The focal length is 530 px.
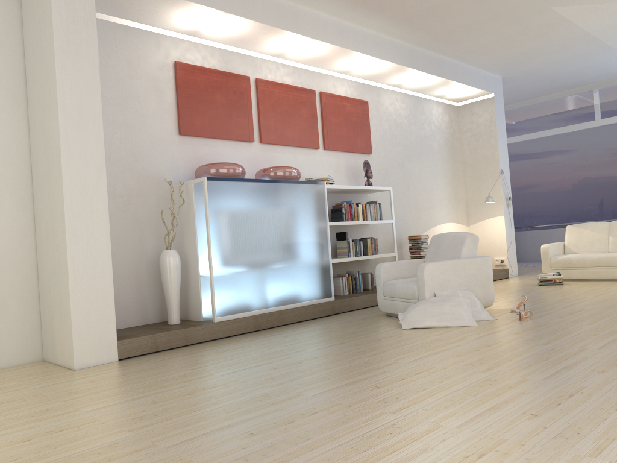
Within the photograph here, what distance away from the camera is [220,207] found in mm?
5226

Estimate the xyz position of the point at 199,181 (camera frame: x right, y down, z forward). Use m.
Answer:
(-1.06, -0.49, 5.19)

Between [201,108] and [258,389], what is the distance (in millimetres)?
3670

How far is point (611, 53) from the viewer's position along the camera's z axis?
875cm

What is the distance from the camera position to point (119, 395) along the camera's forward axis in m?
3.28

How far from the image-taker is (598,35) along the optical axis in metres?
7.83

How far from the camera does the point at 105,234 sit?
4378 millimetres

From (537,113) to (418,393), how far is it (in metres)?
11.3

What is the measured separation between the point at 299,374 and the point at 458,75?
6.59 meters

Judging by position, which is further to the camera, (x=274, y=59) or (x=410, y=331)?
(x=274, y=59)

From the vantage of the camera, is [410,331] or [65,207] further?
[410,331]

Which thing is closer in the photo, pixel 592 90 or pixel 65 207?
pixel 65 207

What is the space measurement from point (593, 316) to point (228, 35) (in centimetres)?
471

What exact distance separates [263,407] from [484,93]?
7.99m

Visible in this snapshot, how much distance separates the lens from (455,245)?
565 centimetres

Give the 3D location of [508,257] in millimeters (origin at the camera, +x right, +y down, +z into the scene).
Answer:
(3494, 447, 9318)

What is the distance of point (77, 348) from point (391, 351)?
2.43 metres

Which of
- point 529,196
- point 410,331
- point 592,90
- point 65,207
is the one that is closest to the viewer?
point 65,207

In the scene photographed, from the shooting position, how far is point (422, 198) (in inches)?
348

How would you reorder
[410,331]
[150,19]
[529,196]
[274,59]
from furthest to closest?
[529,196] > [274,59] > [150,19] > [410,331]

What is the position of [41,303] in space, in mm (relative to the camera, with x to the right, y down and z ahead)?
(-2319, 625, 4638)

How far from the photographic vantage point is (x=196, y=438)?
2424mm

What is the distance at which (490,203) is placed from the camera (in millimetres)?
9478
